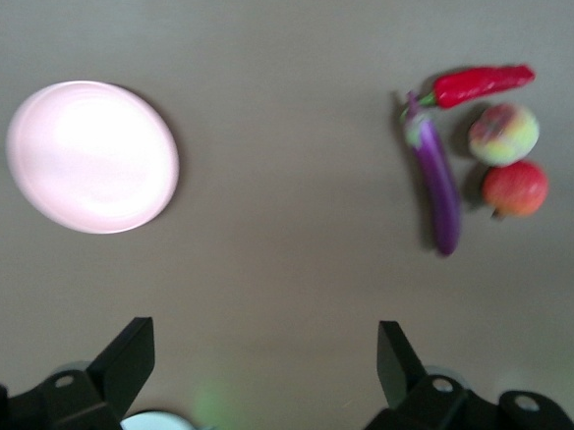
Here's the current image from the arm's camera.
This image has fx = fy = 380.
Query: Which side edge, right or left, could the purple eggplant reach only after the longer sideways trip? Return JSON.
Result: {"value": "left"}
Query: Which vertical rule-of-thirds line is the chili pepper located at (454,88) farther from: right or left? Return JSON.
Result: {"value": "left"}
